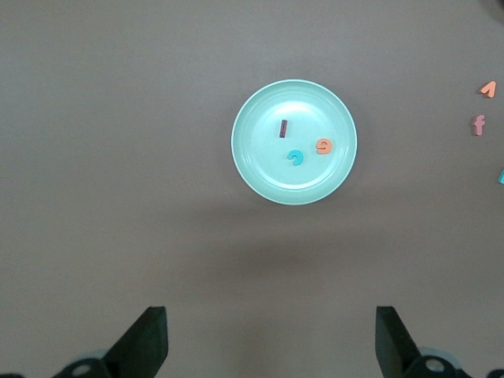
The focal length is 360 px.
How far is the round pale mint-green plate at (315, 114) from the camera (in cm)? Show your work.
Actual size ≈ 19.6 cm
Edges: (294, 79), (294, 204)
Apparent size = 204 - 79 = 125 px
Depth = focal length * actual size / apparent size = 360 * 19.6 / 125 = 56.4 cm
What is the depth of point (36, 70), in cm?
54.9
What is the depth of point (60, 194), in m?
0.58
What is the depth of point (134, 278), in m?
0.61
